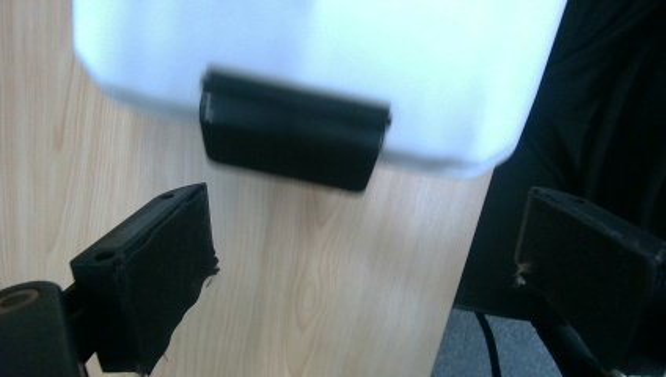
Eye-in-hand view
Tell me the distance from the viewpoint to the black latch at column 291, row 132. In cm, please. A rough figure will do.
13 cm
Order pixel column 630, row 99 and pixel column 399, row 73 by distance to the camera: which is closest?
Pixel column 399, row 73
How far is pixel column 410, row 71 from me, looking through this camera? In cm, please. A rough figure will do.
13 cm
